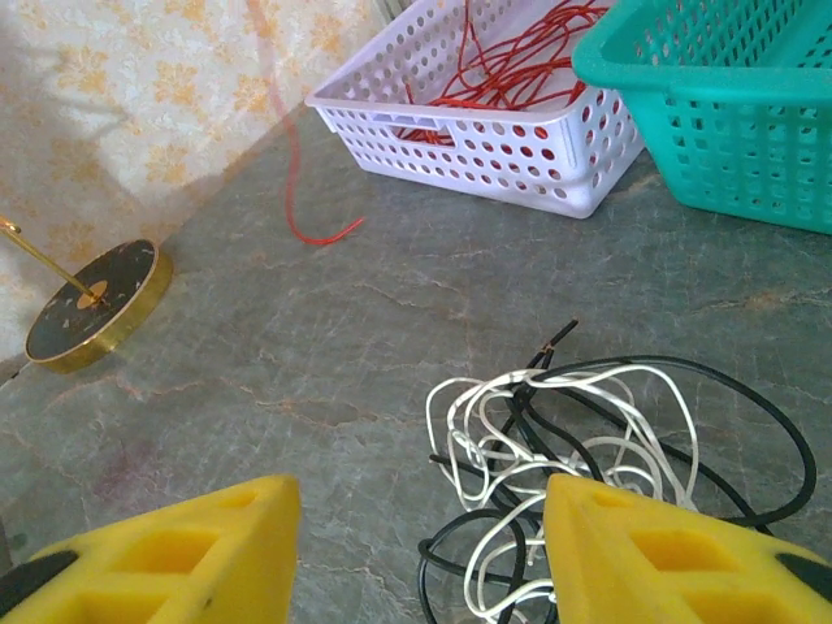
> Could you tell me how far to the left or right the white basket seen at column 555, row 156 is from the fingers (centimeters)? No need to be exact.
Relative to the jaws, the side-to-side position of the white basket seen at column 555, row 156 is 7 cm right.
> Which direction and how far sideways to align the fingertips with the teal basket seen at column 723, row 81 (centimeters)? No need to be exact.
The horizontal offset in the image from the tool tip to the teal basket seen at column 723, row 81 is 11 cm right.
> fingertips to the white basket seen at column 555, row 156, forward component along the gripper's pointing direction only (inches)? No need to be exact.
Moving straight along its axis, the tool tip reaches the level of the white basket seen at column 555, row 156 after 9 in.
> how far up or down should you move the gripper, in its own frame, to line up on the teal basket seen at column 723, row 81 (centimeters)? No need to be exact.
The up/down offset of the teal basket seen at column 723, row 81 from the tool axis, in gripper coordinates, is 7 cm up.
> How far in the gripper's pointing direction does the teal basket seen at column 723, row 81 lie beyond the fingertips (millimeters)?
The along-axis distance from the fingertips to the teal basket seen at column 723, row 81 works out to 135 mm.
